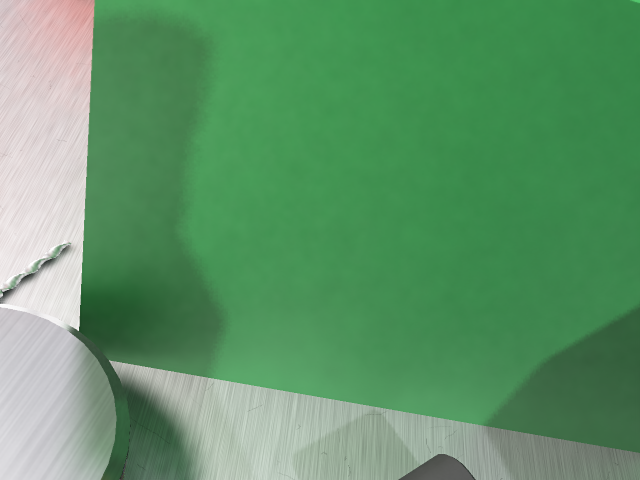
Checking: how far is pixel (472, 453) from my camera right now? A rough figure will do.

266 mm

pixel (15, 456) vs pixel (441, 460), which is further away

pixel (441, 460)

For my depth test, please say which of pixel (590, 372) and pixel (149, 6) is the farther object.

pixel (590, 372)

